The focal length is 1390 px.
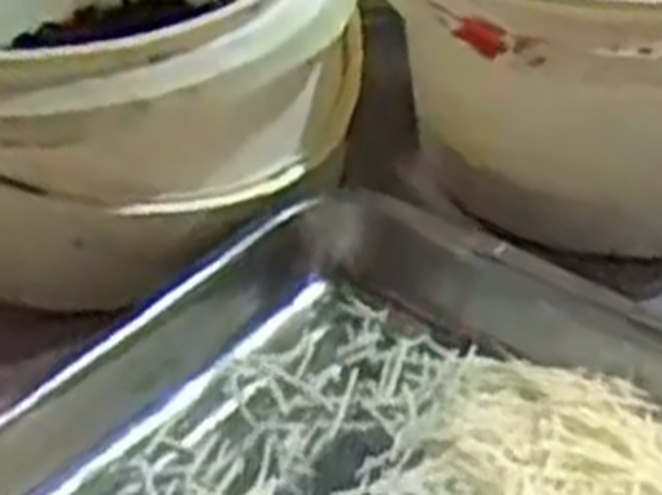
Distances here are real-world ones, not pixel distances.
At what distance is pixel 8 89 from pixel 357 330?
17.4 centimetres

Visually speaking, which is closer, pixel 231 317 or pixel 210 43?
pixel 210 43

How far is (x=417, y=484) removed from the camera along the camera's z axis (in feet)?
1.727

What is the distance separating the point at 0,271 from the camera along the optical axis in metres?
0.641

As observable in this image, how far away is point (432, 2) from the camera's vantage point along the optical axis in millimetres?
581

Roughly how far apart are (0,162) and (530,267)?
213 mm

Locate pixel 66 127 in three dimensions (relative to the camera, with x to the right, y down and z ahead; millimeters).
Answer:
(-101, -46, 545)

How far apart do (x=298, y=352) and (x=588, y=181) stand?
150mm

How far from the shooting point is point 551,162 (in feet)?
1.993

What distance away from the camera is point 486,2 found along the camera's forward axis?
55.7 cm

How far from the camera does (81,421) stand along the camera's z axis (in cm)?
55.4

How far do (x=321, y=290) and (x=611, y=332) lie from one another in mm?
137

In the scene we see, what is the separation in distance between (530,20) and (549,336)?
12.6 centimetres

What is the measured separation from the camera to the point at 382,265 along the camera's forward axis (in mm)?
600

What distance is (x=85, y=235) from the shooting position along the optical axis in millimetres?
610

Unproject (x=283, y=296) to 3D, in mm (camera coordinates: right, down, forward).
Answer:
(-21, 21, 620)

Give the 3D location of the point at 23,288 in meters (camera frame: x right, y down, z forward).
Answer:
(-0.137, 0.018, 0.642)

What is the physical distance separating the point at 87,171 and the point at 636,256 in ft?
0.834

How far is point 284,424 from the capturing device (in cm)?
56.3

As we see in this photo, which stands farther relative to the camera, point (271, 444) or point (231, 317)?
point (231, 317)
